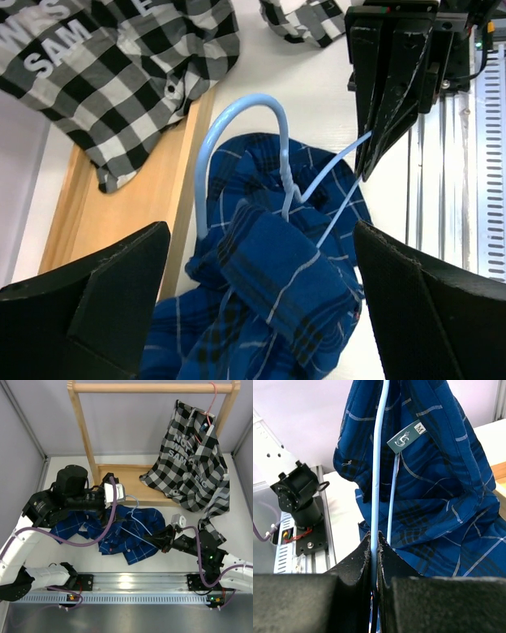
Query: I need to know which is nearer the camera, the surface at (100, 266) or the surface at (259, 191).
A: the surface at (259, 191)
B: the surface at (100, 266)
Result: B
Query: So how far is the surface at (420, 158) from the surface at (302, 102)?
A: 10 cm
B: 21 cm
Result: B
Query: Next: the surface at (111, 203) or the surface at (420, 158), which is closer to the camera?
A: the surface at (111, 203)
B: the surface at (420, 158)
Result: B
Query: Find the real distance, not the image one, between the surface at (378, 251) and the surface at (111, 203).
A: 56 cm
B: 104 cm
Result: A
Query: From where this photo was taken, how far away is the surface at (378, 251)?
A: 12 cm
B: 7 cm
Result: A
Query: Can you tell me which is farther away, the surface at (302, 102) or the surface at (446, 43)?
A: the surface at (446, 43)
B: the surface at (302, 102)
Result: B
